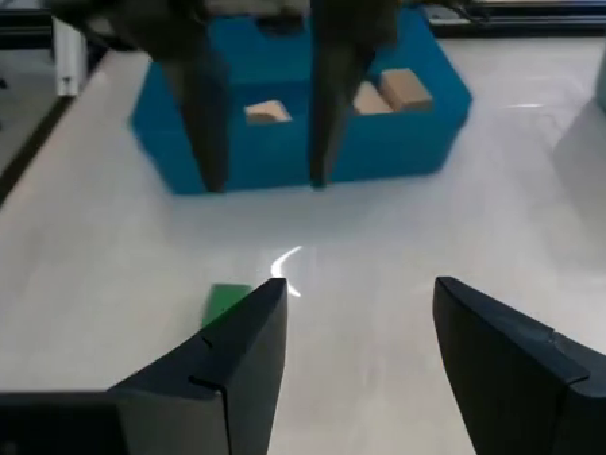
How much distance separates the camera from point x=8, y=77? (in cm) I'd say 222.8 cm.
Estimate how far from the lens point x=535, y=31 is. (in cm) About 52.0 cm.
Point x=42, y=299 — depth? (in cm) 30.1 cm from the camera.
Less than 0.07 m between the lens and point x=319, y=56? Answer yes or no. No.
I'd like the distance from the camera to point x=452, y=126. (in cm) It's about 32.1 cm away.
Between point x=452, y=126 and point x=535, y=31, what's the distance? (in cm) Looks like 31.2 cm.
